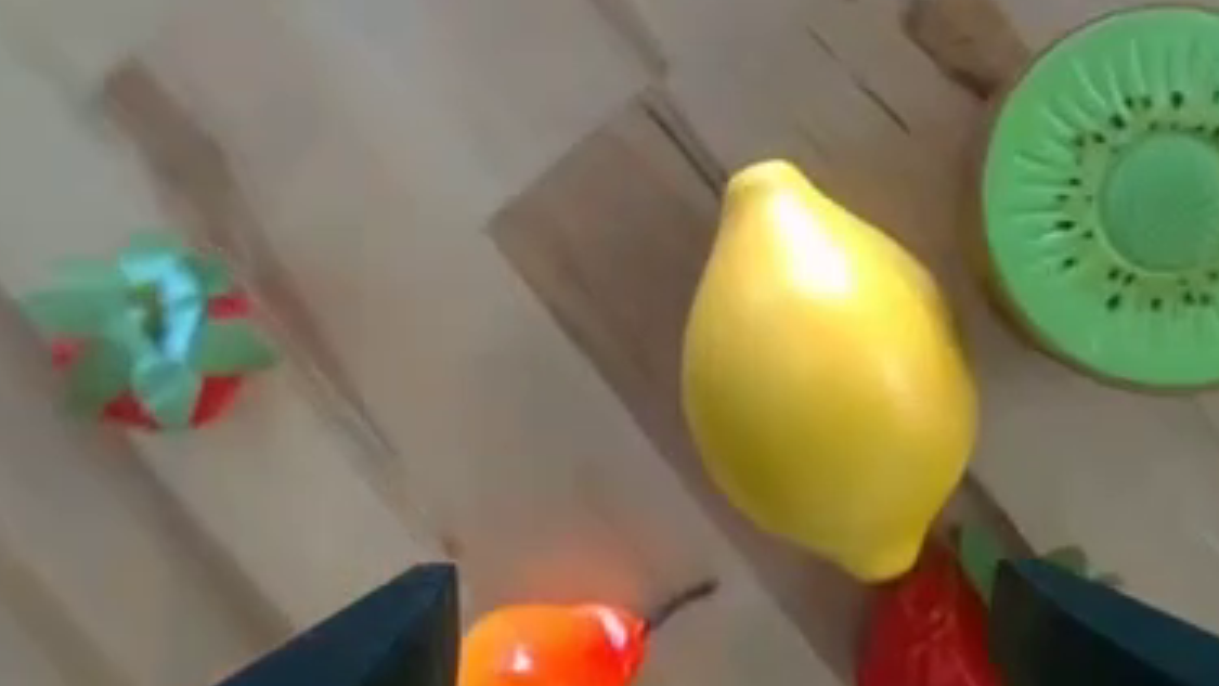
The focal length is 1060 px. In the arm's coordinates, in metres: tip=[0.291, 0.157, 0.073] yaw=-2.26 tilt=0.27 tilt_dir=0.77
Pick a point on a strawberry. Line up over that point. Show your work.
Strawberry: pixel (934, 651)
Where the gripper would land: (799, 453)
Gap right in the picture ≈ 0.022 m
Gap up in the picture ≈ -0.034 m
Picture right, in the arm's axes = (cos(yaw), sin(yaw)) = (cos(-2.26), sin(-2.26)) = (-0.636, -0.772)
Picture up, in the arm's axes = (-sin(yaw), cos(yaw)) = (0.772, -0.636)
Move = gap right * picture right + gap up * picture up = 0.022 * (-0.636, -0.772) + (-0.034) * (0.772, -0.636) = (-0.040, 0.005) m
Goal = tip + move = (0.291, 0.157) + (-0.040, 0.005) = (0.251, 0.162) m
Length of the move = sqrt((-0.040)^2 + 0.005^2) = 0.040 m
Lined up to begin with (within 0.02 m)? 0.040 >= 0.02, so no
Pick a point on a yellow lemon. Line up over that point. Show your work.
Yellow lemon: pixel (830, 408)
Where the gripper would land: (799, 453)
Gap right in the picture ≈ 0.004 m
Gap up in the picture ≈ 0.006 m
Picture right, in the arm's axes = (cos(yaw), sin(yaw)) = (cos(-2.26), sin(-2.26)) = (-0.636, -0.772)
Picture up, in the arm's axes = (-sin(yaw), cos(yaw)) = (0.772, -0.636)
Move = gap right * picture right + gap up * picture up = 0.004 * (-0.636, -0.772) + 0.006 * (0.772, -0.636) = (0.002, -0.007) m
Goal = tip + move = (0.291, 0.157) + (0.002, -0.007) = (0.293, 0.150) m
Length of the move = sqrt(0.002^2 + (-0.007)^2) = 0.007 m
Lined up to begin with (within 0.02 m)? 0.007 < 0.02, so yes
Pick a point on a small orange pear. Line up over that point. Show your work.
Small orange pear: pixel (550, 684)
Where the gripper would land: (799, 453)
Gap right in the picture ≈ -0.042 m
Gap up in the picture ≈ -0.053 m
Picture right, in the arm's axes = (cos(yaw), sin(yaw)) = (cos(-2.26), sin(-2.26)) = (-0.636, -0.772)
Picture up, in the arm's axes = (-sin(yaw), cos(yaw)) = (0.772, -0.636)
Move = gap right * picture right + gap up * picture up = -0.042 * (-0.636, -0.772) + (-0.053) * (0.772, -0.636) = (-0.014, 0.066) m
Goal = tip + move = (0.291, 0.157) + (-0.014, 0.066) = (0.277, 0.223) m
Length of the move = sqrt((-0.014)^2 + 0.066^2) = 0.067 m
Lined up to begin with (within 0.02 m)? 0.067 >= 0.02, so no
